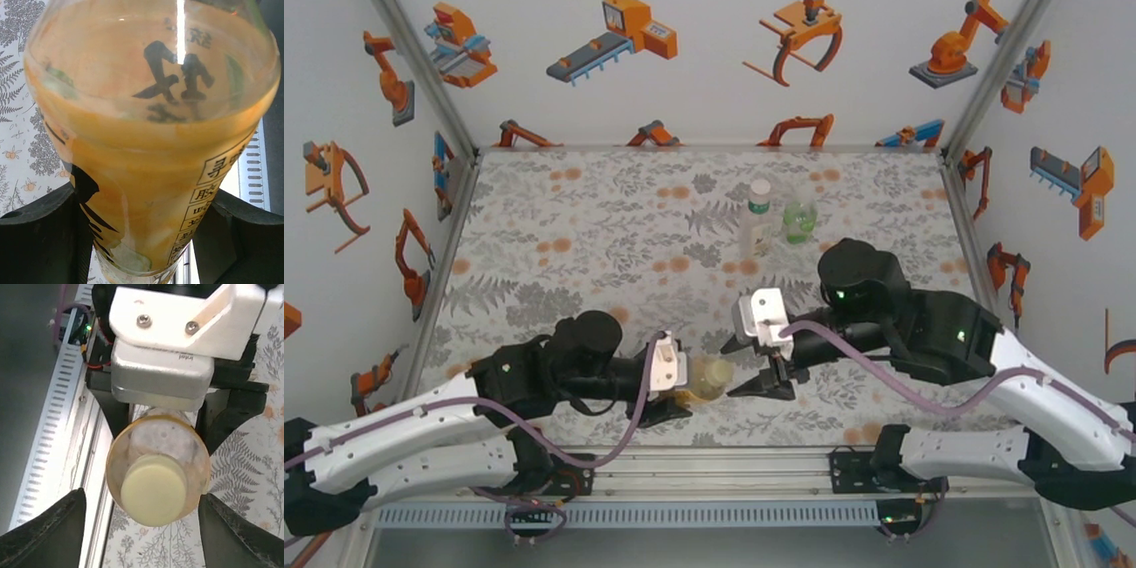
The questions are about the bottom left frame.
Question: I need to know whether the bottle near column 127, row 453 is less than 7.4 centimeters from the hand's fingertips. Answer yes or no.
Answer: Yes.

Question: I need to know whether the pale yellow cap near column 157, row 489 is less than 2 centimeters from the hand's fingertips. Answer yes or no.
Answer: Yes.

